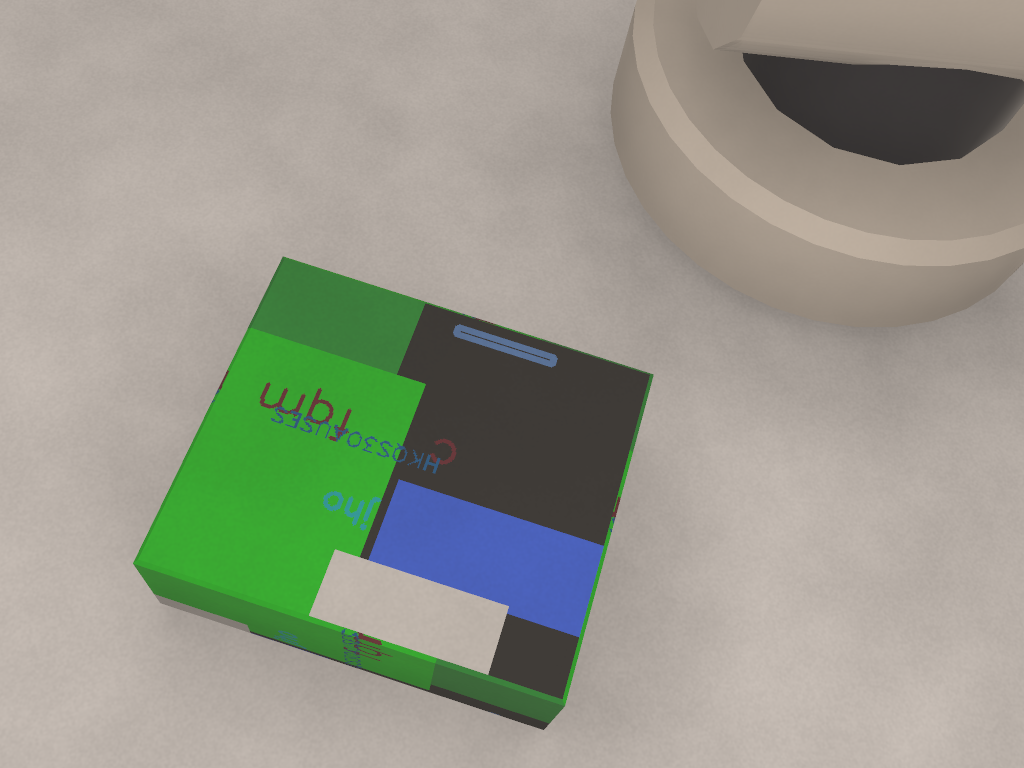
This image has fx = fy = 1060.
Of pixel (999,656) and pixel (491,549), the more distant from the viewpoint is pixel (999,656).
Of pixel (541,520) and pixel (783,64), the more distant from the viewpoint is pixel (783,64).
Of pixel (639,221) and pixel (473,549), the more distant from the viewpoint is pixel (639,221).
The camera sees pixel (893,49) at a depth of 20cm.
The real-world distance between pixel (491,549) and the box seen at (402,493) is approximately 2cm.
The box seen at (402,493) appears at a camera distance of 20cm.
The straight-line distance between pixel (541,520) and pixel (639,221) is 10cm.
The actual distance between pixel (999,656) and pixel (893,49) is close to 13cm.
